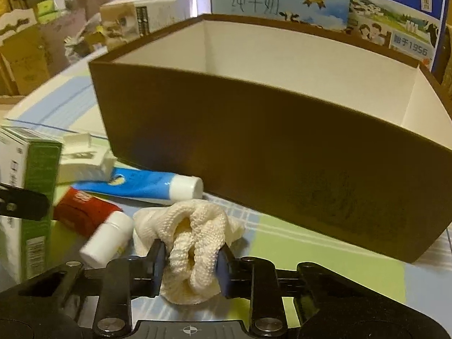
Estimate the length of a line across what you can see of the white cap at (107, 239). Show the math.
Actual span ~ 2.6 cm
Endpoints: (95, 230), (122, 251)
Span in the image = sqrt((122 - 95)**2 + (251 - 230)**2) = 34 px
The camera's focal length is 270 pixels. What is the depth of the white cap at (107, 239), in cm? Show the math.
Depth = focal length * actual span / span in the image = 270 * 2.6 / 34 = 20.6 cm
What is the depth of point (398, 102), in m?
0.29
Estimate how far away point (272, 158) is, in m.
0.19
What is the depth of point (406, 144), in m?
0.12
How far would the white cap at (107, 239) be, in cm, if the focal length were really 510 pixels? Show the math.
Depth = focal length * actual span / span in the image = 510 * 2.6 / 34 = 39.0 cm
